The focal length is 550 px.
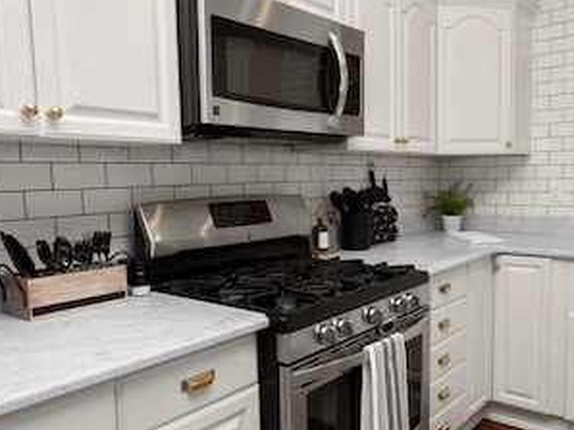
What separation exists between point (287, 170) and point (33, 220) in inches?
42.8

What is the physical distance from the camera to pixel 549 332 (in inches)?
97.0

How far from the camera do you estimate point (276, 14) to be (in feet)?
6.17

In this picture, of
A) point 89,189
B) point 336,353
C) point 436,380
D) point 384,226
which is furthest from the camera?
point 384,226

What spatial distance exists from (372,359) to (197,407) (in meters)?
0.57

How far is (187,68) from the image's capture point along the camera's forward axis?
1.71 meters

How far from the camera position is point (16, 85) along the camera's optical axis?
4.59 feet

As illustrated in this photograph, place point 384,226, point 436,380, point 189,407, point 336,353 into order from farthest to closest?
point 384,226 → point 436,380 → point 336,353 → point 189,407

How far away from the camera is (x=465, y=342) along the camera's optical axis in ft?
8.01

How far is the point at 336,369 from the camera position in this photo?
1.57 meters

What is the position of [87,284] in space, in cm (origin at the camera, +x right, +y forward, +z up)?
(-55, 166, -20)

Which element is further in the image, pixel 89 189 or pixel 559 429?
pixel 559 429

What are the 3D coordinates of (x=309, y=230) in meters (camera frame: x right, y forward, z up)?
(0.11, 2.44, -0.07)

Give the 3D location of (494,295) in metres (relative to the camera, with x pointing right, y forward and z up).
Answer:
(1.05, 2.63, -0.41)

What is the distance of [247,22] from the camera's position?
5.87 feet

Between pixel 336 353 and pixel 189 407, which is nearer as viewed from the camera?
pixel 189 407

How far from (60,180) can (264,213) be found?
759mm

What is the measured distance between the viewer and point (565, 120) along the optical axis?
9.64ft

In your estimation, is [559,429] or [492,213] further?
[492,213]

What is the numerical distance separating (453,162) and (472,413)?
1.58 meters

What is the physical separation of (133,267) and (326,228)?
1000 mm

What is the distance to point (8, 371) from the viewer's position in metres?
1.17

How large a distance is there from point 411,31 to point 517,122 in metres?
0.82
